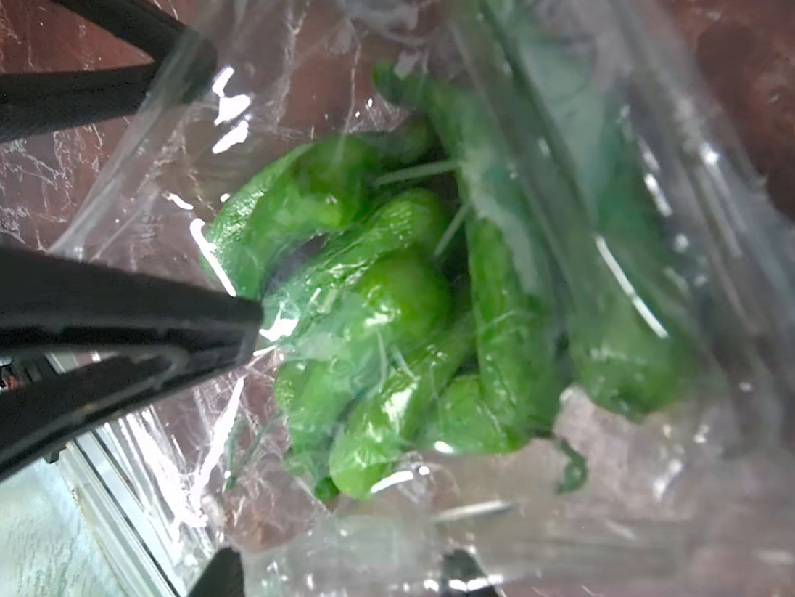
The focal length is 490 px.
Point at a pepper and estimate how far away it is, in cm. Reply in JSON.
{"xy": [385, 421], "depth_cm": 12.1}
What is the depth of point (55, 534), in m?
0.42
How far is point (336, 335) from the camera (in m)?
0.13
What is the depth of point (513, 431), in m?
0.11
